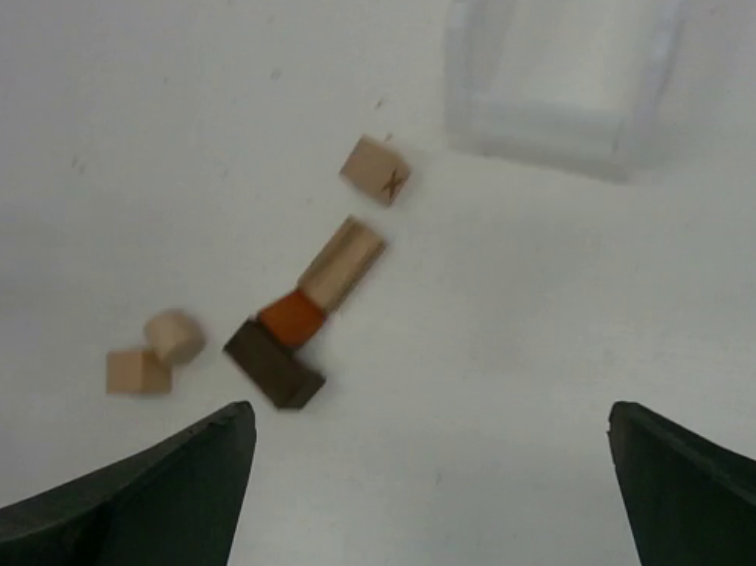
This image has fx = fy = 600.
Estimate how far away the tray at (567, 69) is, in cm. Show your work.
Actual size ≈ 14.8 cm
Opposite edges: (446, 25), (671, 70)
Size in the image = √((671 − 446)² + (70 − 25)²) = 229 px
Depth = focal length × actual size / size in the image = 600 × 14.8 / 229 = 38.8 cm
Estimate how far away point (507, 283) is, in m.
0.369
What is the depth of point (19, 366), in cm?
45.2
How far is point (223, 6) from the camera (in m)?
0.449
